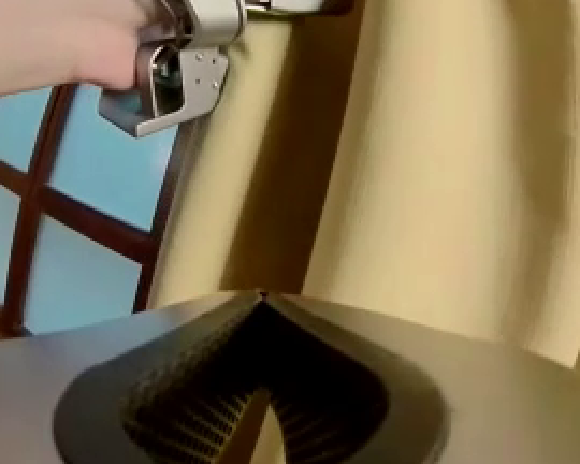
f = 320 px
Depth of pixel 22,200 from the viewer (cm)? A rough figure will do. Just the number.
47
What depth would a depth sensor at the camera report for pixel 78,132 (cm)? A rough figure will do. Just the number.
43
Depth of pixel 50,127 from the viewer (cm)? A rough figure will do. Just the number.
44
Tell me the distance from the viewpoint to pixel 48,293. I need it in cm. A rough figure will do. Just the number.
46
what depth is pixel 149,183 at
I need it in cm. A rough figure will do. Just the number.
40
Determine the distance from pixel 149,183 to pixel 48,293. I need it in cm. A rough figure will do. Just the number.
27
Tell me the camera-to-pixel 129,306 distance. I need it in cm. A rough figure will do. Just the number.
42
